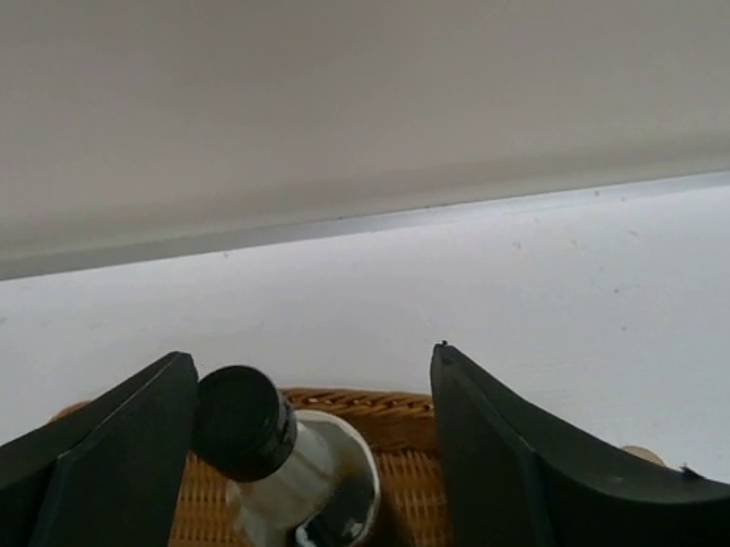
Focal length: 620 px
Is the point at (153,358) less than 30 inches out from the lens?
Yep.
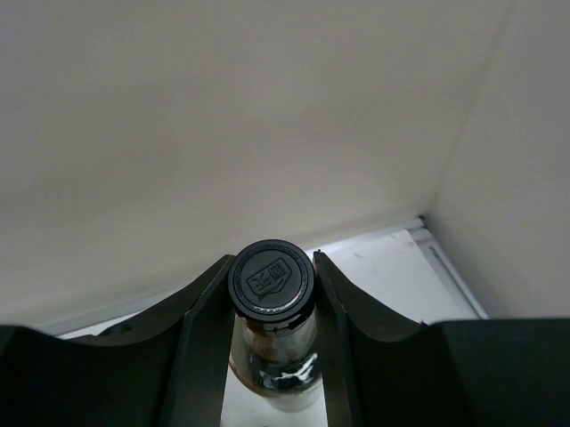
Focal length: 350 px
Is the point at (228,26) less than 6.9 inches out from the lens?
Nope.
